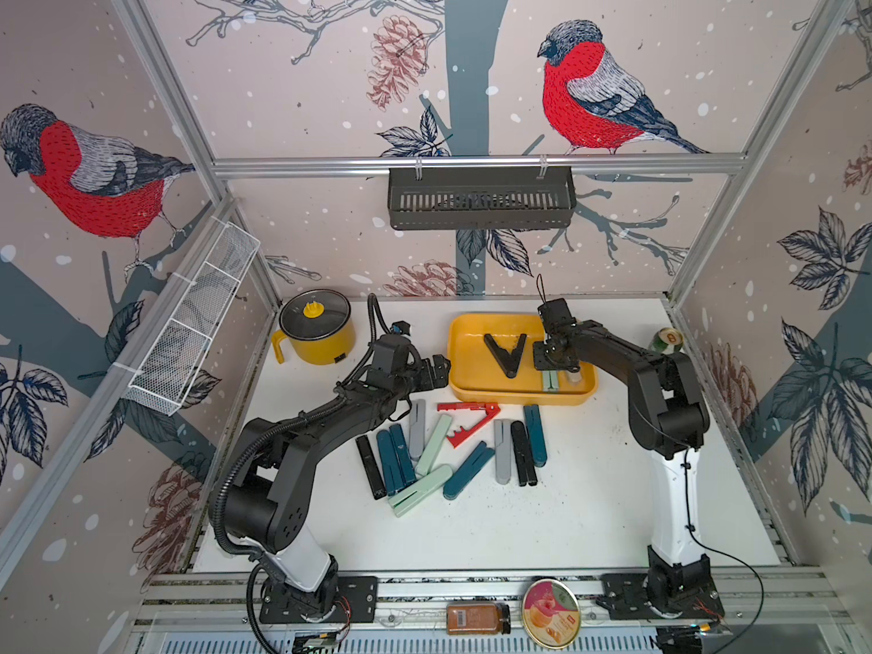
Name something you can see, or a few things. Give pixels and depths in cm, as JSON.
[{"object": "dark teal right pruning pliers", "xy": [533, 423], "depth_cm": 95.1}, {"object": "red open pruning pliers", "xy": [462, 436], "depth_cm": 93.9}, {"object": "dark teal angled pruning pliers", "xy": [481, 453], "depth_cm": 91.0}, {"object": "black middle pruning pliers", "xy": [525, 469], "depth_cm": 88.7}, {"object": "green white small bottle", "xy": [667, 339], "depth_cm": 99.3}, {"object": "yellow electric cooking pot", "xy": [317, 324], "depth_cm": 101.8}]
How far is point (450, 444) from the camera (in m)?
0.931
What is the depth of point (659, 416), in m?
0.589
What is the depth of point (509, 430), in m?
0.946
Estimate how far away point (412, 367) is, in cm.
83.9
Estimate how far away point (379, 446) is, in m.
0.925
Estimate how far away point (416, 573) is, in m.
0.780
